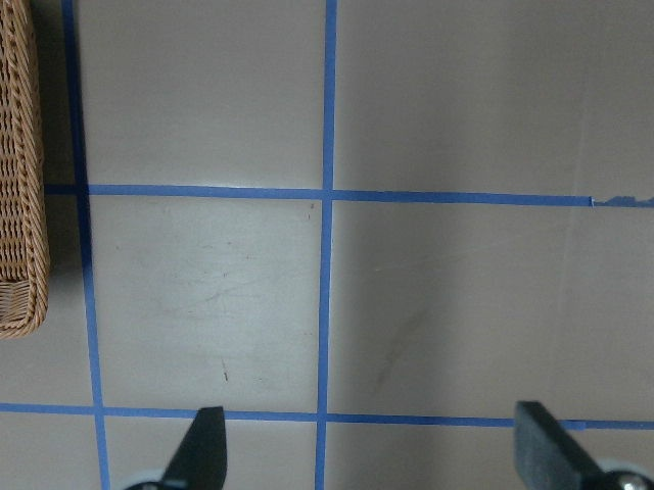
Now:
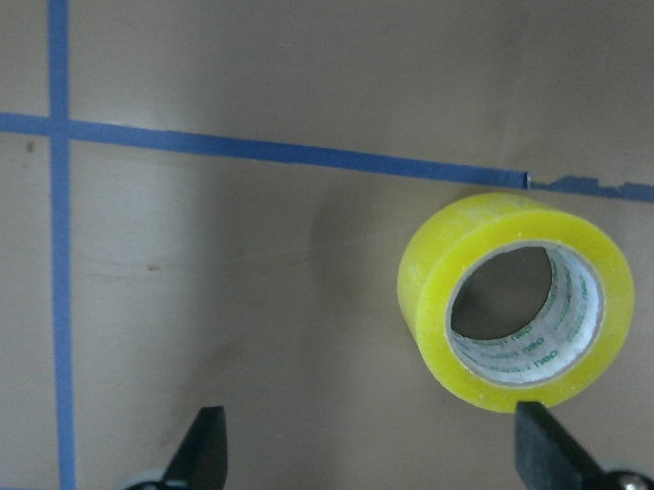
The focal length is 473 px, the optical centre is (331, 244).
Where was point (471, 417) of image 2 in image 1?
[570, 351]
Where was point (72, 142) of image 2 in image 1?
[333, 201]
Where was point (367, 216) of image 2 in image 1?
[497, 229]
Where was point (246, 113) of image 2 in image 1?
[428, 178]
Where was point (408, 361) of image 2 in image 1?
[527, 317]
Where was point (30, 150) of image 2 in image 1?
[312, 208]
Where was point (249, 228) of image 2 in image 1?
[430, 241]
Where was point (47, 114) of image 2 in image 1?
[321, 188]
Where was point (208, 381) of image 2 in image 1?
[406, 336]
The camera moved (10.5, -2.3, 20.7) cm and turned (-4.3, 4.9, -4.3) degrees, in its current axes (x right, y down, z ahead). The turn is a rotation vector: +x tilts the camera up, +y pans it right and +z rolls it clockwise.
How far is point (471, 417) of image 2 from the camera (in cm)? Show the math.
In image 1: (570, 351)
Lens distortion: small
With the camera's turn undone = (570, 351) rotated by (4.3, -4.9, 4.3) degrees = (511, 326)
Disparity in y = 326 − 417 = -91 px
Pixels from centre = 326 − 244 = 82 px
Depth = (focal length × move down − pixels from centre × move ahead) / disparity = (473 × (-2.3) − 82 × 20.7) / (-91) = (-1087.9 − 1697.4) / (-91) = -2785.3 / (-91) = 30.6 cm
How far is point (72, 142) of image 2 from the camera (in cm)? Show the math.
In image 1: (333, 201)
Lens distortion: small
With the camera's turn undone = (333, 201) rotated by (4.3, -4.9, 4.3) degrees = (297, 163)
Disparity in x = 297 − 72 = 225 px
Pixels from centre = 297 − 331 = -34 px
Depth = (focal length × move right − pixels from centre × move ahead) / disparity = (473 × 10.5 − (-34) × 20.7) / 225 = (4966.5 − (-703.8)) / 225 = 5670.3 / 225 = 25.2 cm
